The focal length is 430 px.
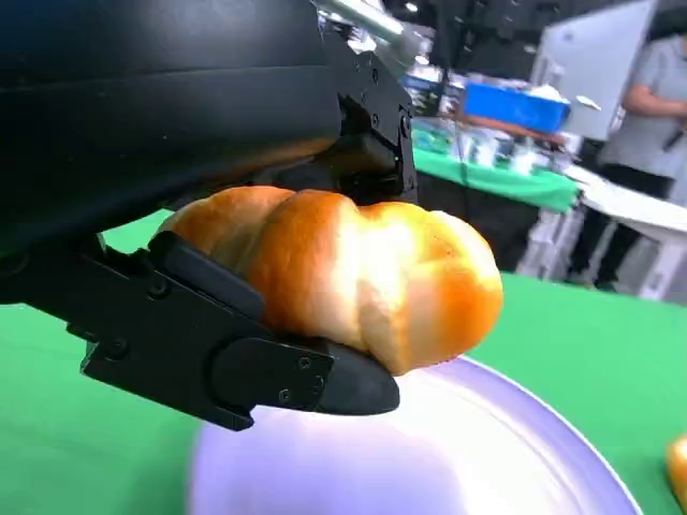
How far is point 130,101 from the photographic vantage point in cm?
5.7

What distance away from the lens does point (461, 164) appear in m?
0.92

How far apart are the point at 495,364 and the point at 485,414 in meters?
0.08

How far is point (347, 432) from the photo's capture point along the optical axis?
0.737ft

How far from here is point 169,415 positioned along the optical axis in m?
0.22

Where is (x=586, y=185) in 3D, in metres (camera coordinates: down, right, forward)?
(-0.210, 0.669, 1.183)

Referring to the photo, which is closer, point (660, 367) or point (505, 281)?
point (660, 367)

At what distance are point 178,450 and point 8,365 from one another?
0.373 feet

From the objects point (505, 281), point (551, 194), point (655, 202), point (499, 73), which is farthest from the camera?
point (499, 73)

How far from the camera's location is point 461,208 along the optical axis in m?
0.95

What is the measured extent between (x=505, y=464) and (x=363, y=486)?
8.0 centimetres

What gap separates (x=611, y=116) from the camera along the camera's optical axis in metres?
1.10

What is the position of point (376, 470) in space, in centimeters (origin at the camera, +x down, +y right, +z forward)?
(10.4, 1.3, 20.6)

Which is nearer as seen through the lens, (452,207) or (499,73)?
(452,207)

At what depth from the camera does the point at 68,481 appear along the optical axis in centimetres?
17.6

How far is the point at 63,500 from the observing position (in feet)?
0.55

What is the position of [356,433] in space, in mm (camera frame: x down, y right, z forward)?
(94, 4, 225)

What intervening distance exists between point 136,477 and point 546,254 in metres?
0.99

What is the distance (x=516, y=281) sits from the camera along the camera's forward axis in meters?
0.52

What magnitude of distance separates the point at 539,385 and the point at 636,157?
265.2 cm

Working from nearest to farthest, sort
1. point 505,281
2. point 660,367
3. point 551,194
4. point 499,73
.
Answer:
1. point 660,367
2. point 505,281
3. point 551,194
4. point 499,73

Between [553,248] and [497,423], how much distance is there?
0.85 m
